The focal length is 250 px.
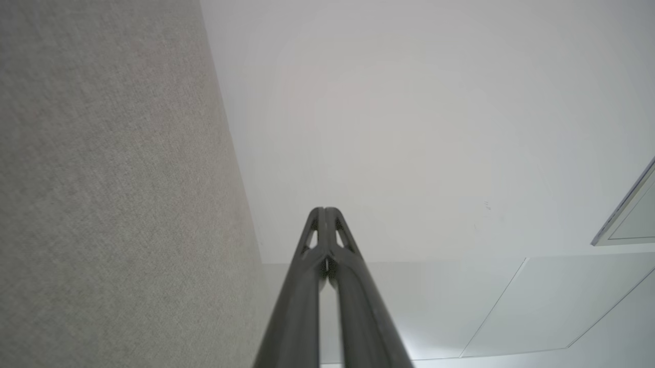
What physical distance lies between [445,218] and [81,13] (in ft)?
2.442

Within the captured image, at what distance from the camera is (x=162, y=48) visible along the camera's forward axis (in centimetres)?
22.3

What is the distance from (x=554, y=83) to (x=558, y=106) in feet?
0.171

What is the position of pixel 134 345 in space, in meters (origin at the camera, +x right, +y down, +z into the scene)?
(-0.142, 0.128, 0.179)

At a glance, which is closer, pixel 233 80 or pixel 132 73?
pixel 132 73

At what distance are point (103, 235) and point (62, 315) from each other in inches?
1.86

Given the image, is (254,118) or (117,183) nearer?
(117,183)

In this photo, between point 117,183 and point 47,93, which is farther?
point 117,183

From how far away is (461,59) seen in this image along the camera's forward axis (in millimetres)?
445

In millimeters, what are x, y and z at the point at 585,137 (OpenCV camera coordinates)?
(549, -76, 504)

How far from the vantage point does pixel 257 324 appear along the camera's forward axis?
0.484m

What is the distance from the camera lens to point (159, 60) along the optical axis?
0.713ft

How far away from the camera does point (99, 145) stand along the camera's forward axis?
0.155 m

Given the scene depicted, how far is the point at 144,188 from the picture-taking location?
0.192 metres

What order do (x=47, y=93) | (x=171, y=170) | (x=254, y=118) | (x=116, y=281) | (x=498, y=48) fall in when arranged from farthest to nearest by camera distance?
(x=254, y=118), (x=498, y=48), (x=171, y=170), (x=116, y=281), (x=47, y=93)

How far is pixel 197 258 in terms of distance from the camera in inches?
10.40

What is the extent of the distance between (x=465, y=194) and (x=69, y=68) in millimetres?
703

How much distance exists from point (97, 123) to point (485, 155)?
0.639m

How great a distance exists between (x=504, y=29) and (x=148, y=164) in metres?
0.540

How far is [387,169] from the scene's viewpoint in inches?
23.85

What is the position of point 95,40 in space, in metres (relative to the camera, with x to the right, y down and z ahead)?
(-0.147, -0.086, 0.154)

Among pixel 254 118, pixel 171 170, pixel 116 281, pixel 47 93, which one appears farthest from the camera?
pixel 254 118

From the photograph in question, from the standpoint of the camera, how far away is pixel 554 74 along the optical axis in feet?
1.435
